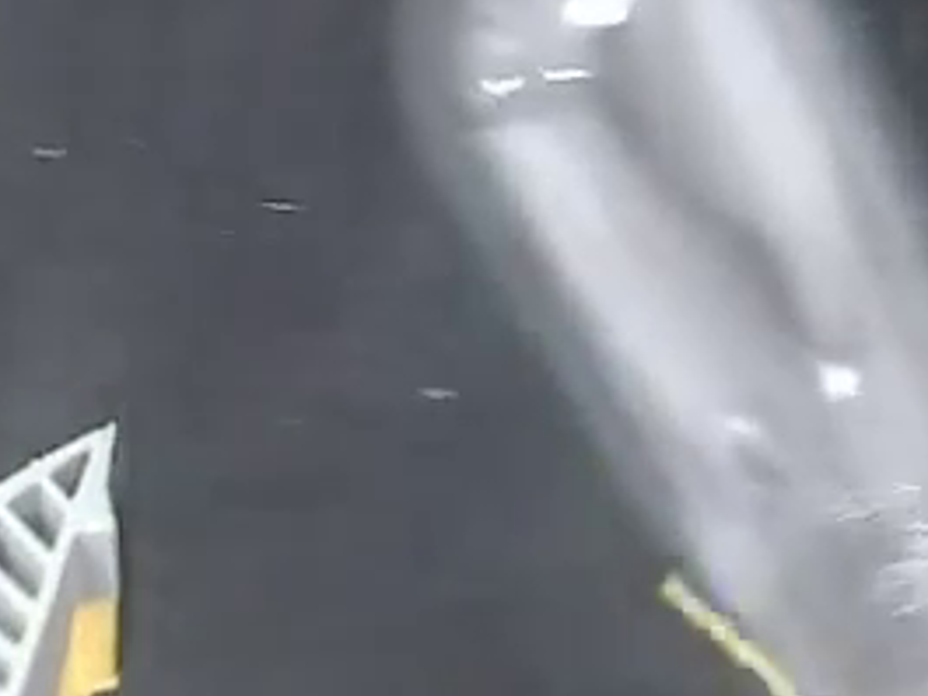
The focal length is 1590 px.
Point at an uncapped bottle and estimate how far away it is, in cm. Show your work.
Pixel: (716, 313)
Edges: (531, 333), (899, 110)
Size in pixels = sqrt((899 - 531)^2 + (333 - 110)^2) = 430 px
Physical size ≈ 4.8 cm
Depth = focal length * physical size / size in pixels = 1590 * 4.8 / 430 = 17.7 cm
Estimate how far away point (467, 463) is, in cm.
19.5
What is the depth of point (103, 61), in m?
0.18
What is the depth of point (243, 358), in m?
0.19
